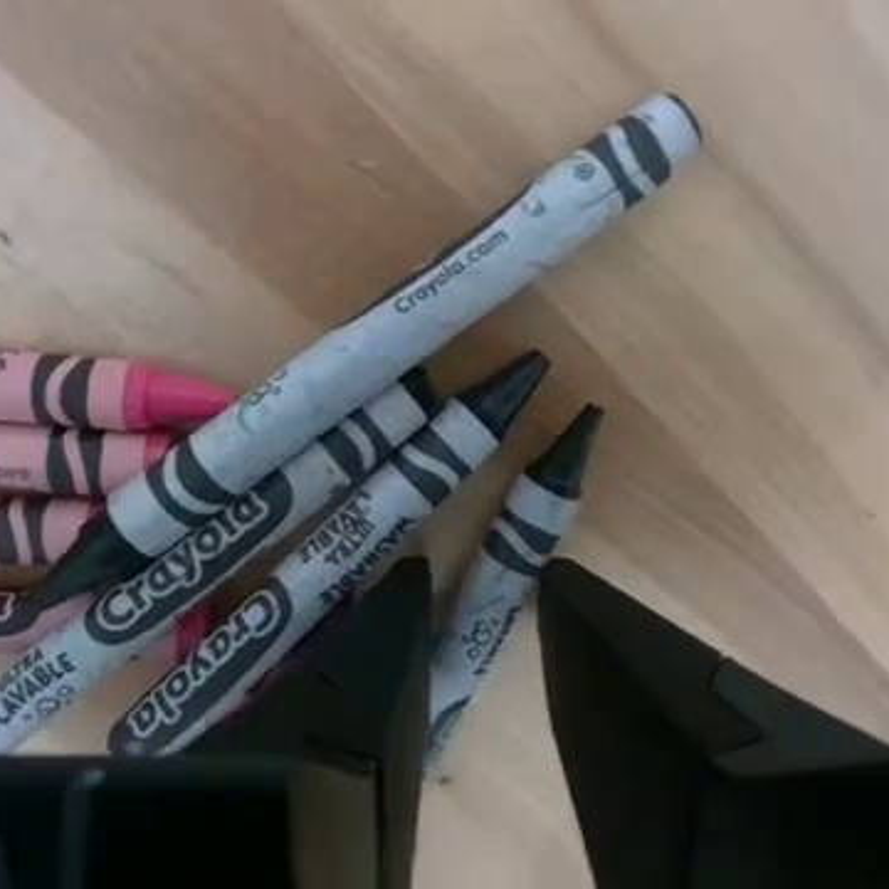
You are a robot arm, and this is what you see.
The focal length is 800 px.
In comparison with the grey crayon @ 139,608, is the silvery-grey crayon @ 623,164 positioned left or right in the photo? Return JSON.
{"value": "right"}

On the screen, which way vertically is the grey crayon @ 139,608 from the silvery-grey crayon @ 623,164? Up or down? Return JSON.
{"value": "down"}

